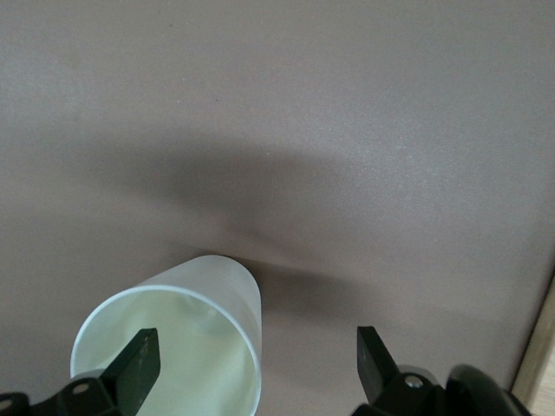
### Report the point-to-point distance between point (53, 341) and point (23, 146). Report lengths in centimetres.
12.7 centimeters

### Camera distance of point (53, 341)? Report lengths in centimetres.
21.9 centimeters

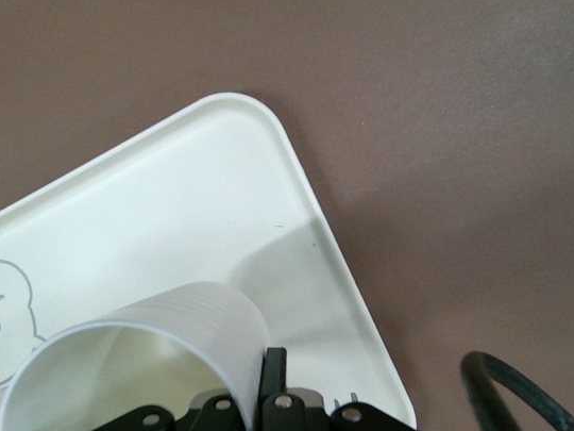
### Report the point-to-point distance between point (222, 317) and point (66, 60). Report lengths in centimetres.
18.8 centimeters

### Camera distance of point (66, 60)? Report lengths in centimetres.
24.1 centimeters

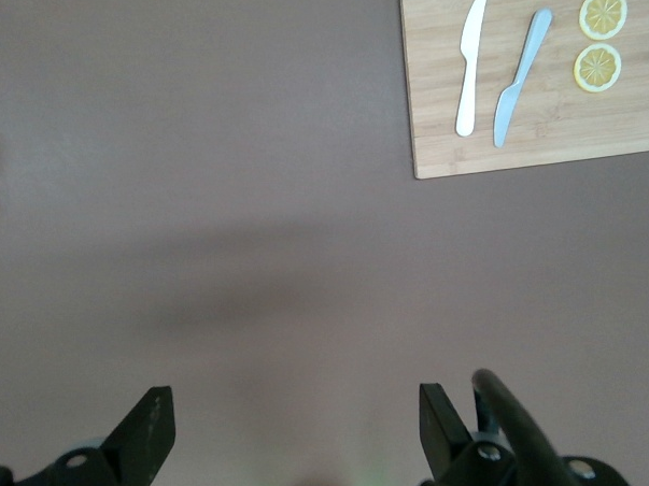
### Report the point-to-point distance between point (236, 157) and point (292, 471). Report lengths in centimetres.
49.4 centimeters

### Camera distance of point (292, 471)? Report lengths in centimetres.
66.1 centimeters

